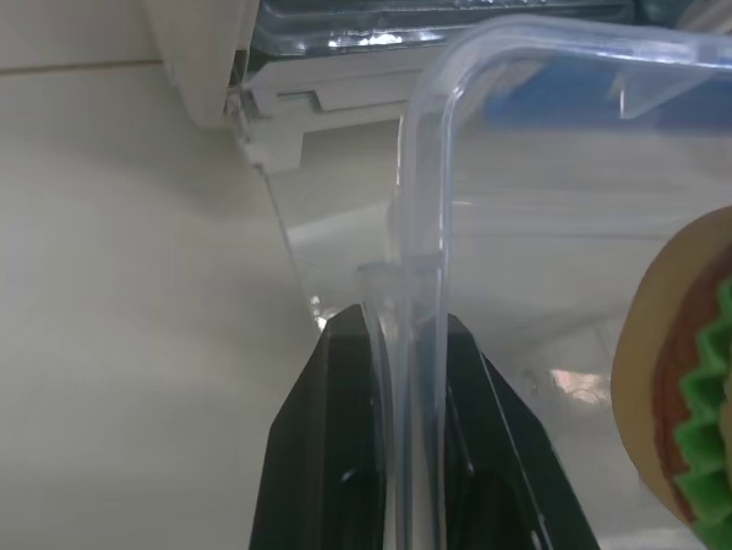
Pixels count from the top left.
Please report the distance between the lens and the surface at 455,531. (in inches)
About 2.5 inches from the camera.
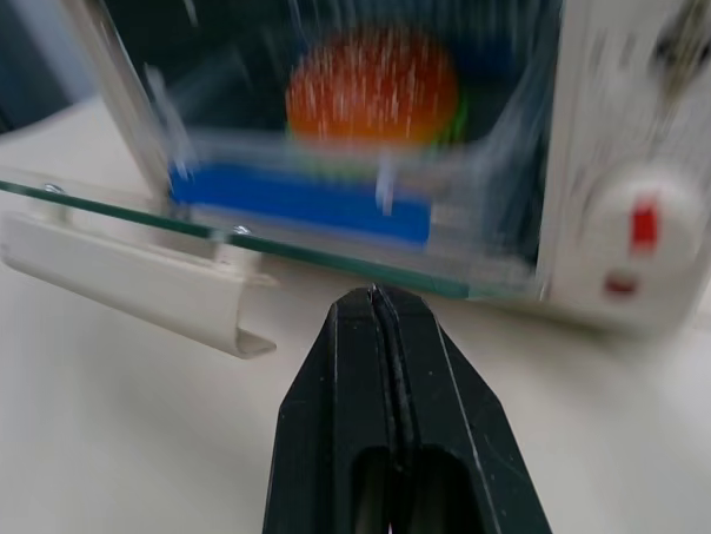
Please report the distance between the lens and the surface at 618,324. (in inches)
About 7.7 inches from the camera.
